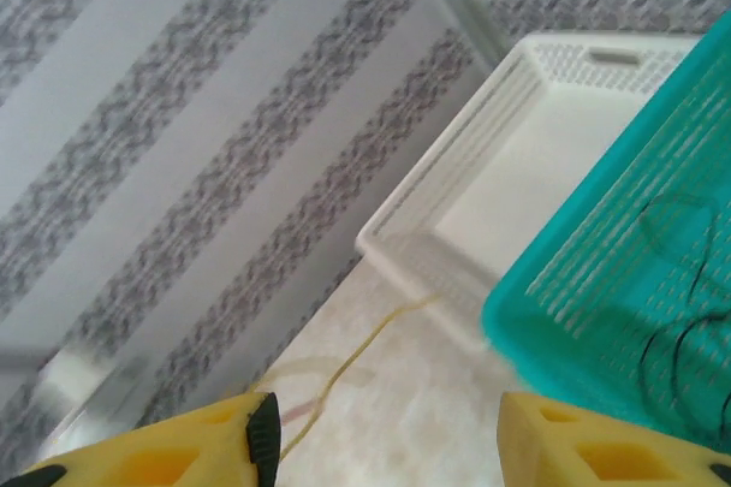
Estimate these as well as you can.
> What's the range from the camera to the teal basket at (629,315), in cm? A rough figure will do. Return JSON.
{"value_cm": 40}
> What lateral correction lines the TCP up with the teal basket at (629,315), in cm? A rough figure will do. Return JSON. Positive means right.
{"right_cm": 21}
